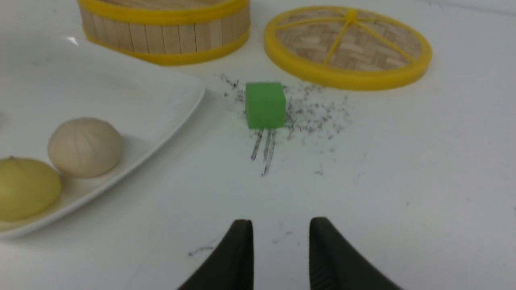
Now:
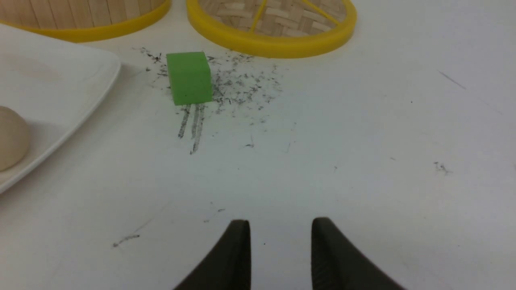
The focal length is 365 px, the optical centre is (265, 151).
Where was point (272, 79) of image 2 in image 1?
[343, 110]
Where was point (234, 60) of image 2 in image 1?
[306, 90]
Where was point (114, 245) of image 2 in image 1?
[190, 254]
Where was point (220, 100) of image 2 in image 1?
[291, 126]
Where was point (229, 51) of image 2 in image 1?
[301, 81]
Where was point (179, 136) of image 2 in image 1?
[252, 158]
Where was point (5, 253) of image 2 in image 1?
[92, 251]
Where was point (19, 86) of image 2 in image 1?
[114, 102]
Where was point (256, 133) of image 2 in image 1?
[325, 162]
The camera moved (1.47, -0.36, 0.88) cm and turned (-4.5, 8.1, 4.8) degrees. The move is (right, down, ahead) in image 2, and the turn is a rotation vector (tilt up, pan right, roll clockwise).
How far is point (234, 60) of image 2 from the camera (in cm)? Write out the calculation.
Same point in image 1: (306, 90)
Lens distortion: small
Without the rotation = (306, 90) rotated by (4.5, -8.1, -4.8) degrees = (248, 59)
Parallax in x = 248 - 234 = 14 px
Pixels from centre = 248 - 265 = -17 px
Depth = (focal length × move right - pixels from centre × move ahead) / parallax = (365 × 1.47 - (-17) × 0.88) / 14 = (536.55 - (-14.96)) / 14 = 551.51 / 14 = 39.4 cm
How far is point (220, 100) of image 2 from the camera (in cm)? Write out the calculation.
Same point in image 1: (291, 126)
Lens distortion: small
Without the rotation = (291, 126) rotated by (4.5, -8.1, -4.8) degrees = (236, 97)
Parallax in x = 236 - 220 = 16 px
Pixels from centre = 236 - 265 = -29 px
Depth = (focal length × move right - pixels from centre × move ahead) / parallax = (365 × 1.47 - (-29) × 0.88) / 16 = (536.55 - (-25.52)) / 16 = 562.07 / 16 = 35.1 cm
